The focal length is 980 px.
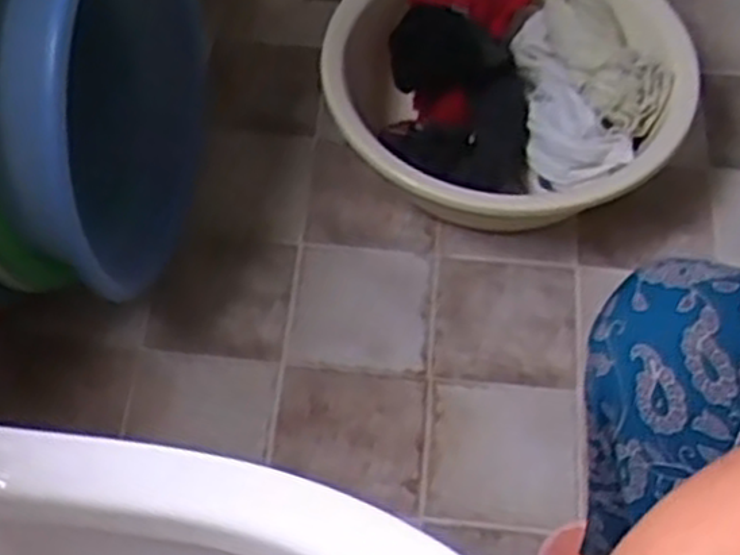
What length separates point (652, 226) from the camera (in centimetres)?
108.3

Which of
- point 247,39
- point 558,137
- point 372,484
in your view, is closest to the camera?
point 372,484

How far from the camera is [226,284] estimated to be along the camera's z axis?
1.040 m

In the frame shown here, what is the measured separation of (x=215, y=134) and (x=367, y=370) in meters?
0.341

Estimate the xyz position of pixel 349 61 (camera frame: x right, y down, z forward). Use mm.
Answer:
(-23, -233, 1070)

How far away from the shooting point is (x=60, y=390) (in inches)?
41.28

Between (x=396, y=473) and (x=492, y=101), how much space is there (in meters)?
0.414

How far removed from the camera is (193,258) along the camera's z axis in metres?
1.039

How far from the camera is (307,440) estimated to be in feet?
3.134

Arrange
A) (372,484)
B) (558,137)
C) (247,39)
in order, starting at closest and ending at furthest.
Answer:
1. (372,484)
2. (558,137)
3. (247,39)

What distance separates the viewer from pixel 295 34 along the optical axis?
1243mm

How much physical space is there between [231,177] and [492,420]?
0.404 metres

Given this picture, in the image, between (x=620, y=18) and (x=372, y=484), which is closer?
(x=372, y=484)

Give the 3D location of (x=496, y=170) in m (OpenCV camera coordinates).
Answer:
(0.135, -0.114, 1.070)

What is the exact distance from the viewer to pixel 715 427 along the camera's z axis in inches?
20.04

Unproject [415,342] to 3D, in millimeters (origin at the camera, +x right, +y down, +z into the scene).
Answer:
(47, 67, 1015)

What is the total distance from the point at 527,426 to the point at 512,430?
0.052 ft

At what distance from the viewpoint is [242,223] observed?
1.088 metres

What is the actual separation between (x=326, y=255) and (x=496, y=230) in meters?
0.186

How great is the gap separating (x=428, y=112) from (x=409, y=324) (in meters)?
0.241

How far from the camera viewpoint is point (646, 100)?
1.040 m
